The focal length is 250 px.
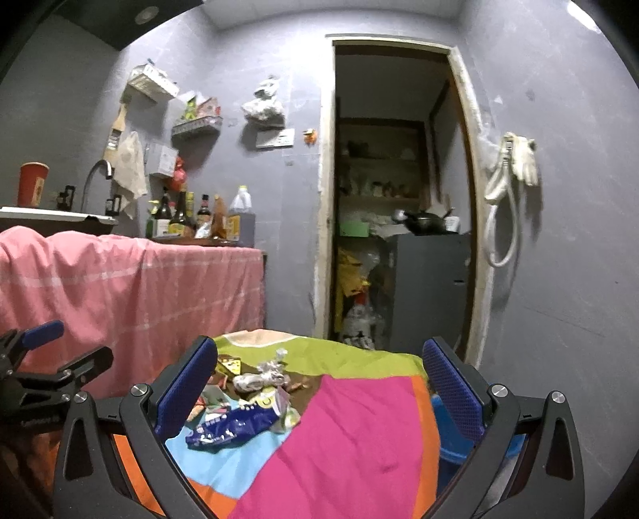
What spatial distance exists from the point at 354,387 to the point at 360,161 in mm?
2182

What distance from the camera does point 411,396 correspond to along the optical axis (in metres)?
0.344

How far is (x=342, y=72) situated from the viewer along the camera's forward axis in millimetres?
1370

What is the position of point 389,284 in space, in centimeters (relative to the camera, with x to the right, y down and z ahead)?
(43.6, 10.9, 142.6)

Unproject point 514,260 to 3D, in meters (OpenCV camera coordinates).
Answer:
(0.836, -0.021, 0.792)

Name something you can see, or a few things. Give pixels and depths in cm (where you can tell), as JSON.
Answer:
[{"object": "blue snack wrapper", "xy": [232, 427], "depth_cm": 23.6}, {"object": "blue bucket", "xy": [451, 431]}]

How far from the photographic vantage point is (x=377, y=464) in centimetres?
21.1

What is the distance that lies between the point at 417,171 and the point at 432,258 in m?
1.238

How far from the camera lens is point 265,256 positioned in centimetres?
100.2

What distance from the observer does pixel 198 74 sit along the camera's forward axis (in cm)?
99.2

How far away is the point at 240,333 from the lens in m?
0.565

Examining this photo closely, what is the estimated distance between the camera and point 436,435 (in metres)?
0.250

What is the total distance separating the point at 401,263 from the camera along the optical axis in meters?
1.270

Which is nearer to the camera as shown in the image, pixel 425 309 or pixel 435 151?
pixel 425 309

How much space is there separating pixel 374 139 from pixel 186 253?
2.233m

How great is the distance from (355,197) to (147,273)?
2.045 m

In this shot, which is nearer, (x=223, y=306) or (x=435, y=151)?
(x=223, y=306)

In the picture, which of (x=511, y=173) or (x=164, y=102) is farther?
(x=164, y=102)
